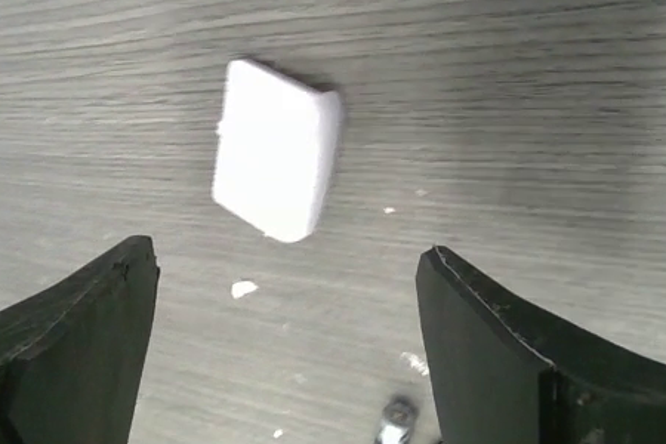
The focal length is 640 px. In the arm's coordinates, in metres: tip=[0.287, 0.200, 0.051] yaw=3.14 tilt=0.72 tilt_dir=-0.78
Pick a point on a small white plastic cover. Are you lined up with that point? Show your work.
Small white plastic cover: pixel (277, 148)
Where the gripper would land, going straight down: (364, 194)
Error right in the image ≈ -0.027 m
Error up in the image ≈ 0.010 m
Image right, in the arm's axes = (cos(yaw), sin(yaw)) = (cos(3.14), sin(3.14)) = (-1.000, 0.002)
Image up, in the arm's axes = (-sin(yaw), cos(yaw)) = (-0.002, -1.000)
Move = error right × image right + error up × image up = -0.027 × (-1.000, 0.002) + 0.010 × (-0.002, -1.000) = (0.027, -0.010) m
New position = tip + move = (0.287, 0.200) + (0.027, -0.010) = (0.314, 0.190) m
Distance to move = √(0.027² + (-0.010)²) = 0.029 m
Lined up (within 0.02 m)? 0.029 ≥ 0.02, so no
